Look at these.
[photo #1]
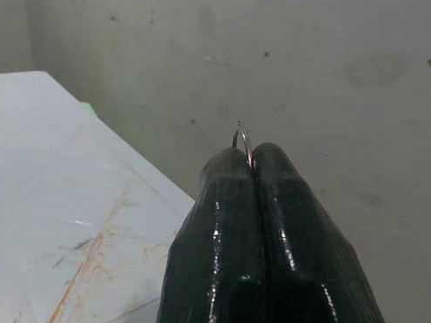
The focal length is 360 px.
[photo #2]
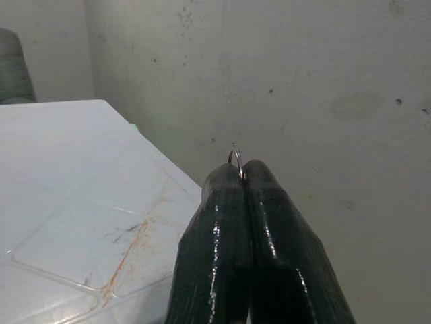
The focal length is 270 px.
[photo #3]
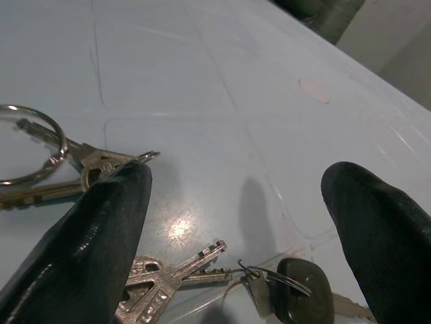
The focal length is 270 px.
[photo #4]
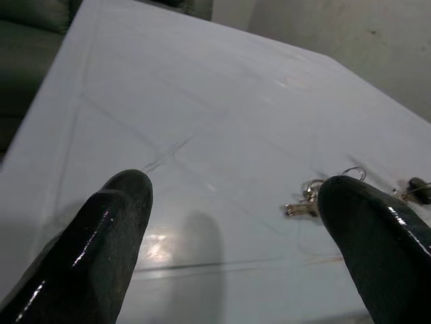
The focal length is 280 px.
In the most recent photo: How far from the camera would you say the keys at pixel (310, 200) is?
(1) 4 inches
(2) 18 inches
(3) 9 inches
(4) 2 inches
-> 3
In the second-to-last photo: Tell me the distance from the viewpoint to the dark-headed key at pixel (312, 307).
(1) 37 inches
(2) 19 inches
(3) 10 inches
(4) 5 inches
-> 4
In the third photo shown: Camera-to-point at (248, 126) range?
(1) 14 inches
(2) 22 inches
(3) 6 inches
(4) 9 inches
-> 4
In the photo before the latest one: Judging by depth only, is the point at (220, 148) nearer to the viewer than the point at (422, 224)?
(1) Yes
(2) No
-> 2
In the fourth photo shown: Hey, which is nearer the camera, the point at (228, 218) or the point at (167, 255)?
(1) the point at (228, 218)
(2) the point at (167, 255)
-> 2
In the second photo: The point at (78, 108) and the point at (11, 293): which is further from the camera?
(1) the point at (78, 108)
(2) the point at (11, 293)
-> 1
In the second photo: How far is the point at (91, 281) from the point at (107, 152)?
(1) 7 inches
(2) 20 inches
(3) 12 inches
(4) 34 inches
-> 3
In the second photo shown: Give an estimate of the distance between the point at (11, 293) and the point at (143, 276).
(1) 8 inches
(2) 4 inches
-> 2
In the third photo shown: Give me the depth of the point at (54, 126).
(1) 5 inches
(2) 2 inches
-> 1
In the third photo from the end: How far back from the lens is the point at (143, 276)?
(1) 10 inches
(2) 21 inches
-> 1
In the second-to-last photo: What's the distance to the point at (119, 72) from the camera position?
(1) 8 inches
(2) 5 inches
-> 1
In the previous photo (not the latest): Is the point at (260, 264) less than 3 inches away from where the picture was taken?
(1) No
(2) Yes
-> 1
